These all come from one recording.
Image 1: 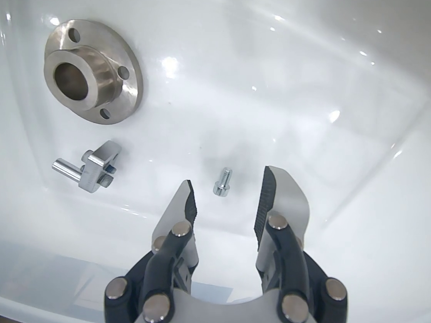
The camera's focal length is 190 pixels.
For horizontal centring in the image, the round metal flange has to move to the right.
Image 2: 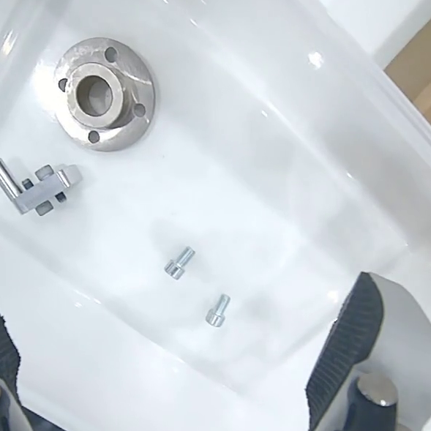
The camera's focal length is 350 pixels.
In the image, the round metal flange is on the left.
